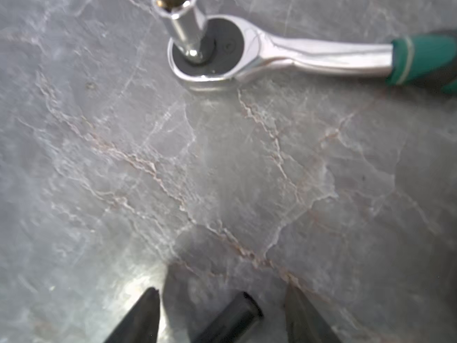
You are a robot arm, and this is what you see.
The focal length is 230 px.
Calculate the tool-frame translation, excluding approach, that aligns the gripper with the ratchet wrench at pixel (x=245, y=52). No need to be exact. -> You'd move 0.01 m to the right and 0.08 m up.
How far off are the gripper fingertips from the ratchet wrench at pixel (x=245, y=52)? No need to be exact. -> Distance is 0.09 m.
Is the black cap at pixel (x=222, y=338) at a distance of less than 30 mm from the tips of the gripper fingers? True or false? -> true
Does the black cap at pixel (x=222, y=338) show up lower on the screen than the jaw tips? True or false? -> True.
